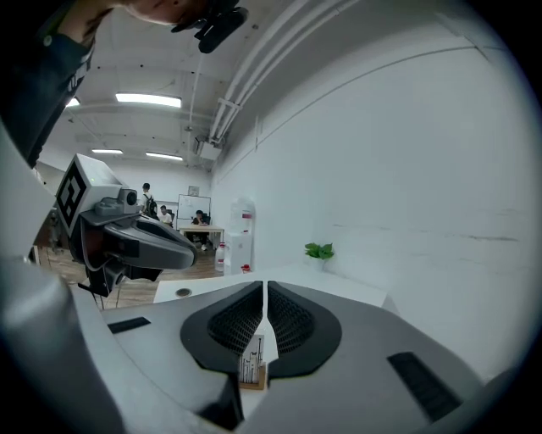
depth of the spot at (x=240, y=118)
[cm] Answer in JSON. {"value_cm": 219.5}
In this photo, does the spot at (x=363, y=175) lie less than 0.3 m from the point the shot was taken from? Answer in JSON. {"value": false}
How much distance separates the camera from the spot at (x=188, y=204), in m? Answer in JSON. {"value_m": 3.923}
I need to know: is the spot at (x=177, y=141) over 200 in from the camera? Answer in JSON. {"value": false}
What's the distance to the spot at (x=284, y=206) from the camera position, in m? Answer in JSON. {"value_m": 1.029}
